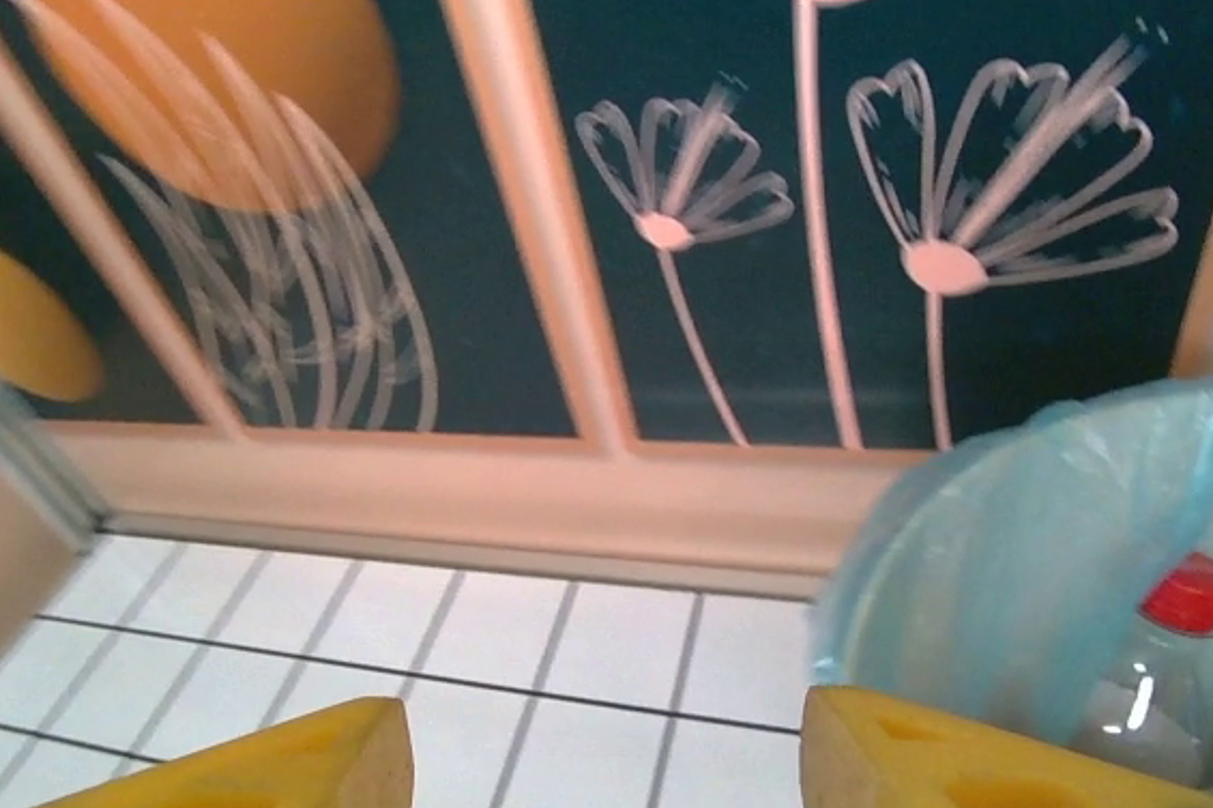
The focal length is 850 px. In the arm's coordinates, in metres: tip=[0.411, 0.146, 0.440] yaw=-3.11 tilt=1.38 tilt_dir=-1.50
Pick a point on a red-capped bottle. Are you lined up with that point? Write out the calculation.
Red-capped bottle: at (1186, 598)
Going straight down, the gripper lands: below the picture
Gap right in the picture ≈ 0.167 m
Gap up in the picture ≈ 0.135 m
Picture right, in the arm's axes = (cos(yaw), sin(yaw)) = (cos(-3.11), sin(-3.11)) = (-1.000, -0.032)
Picture up, in the arm's axes = (-sin(yaw), cos(yaw)) = (0.032, -1.000)
Move = gap right * picture right + gap up * picture up = 0.167 * (-1.000, -0.032) + 0.135 * (0.032, -1.000) = (-0.163, -0.140) m
Target = tip + move = (0.411, 0.146) + (-0.163, -0.140) = (0.248, 0.006) m
Length of the move = sqrt((-0.163)^2 + (-0.140)^2) = 0.215 m
Lined up (within 0.02 m)? 0.215 >= 0.02, so no
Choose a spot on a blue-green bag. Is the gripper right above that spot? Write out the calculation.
Blue-green bag: at (1035, 544)
Going straight down, the gripper lands: below the picture
Gap right in the picture ≈ 0.116 m
Gap up in the picture ≈ 0.140 m
Picture right, in the arm's axes = (cos(yaw), sin(yaw)) = (cos(-3.11), sin(-3.11)) = (-1.000, -0.032)
Picture up, in the arm's axes = (-sin(yaw), cos(yaw)) = (0.032, -1.000)
Move = gap right * picture right + gap up * picture up = 0.116 * (-1.000, -0.032) + 0.140 * (0.032, -1.000) = (-0.112, -0.144) m
Target = tip + move = (0.411, 0.146) + (-0.112, -0.144) = (0.299, 0.002) m
Length of the move = sqrt((-0.112)^2 + (-0.144)^2) = 0.182 m
Lined up (within 0.02 m)? 0.182 >= 0.02, so no
